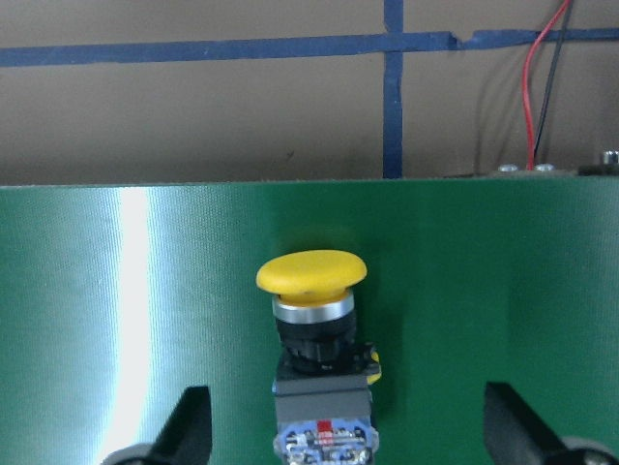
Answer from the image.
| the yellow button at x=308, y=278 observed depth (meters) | 0.160 |
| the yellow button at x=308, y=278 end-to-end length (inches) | 1.6 |
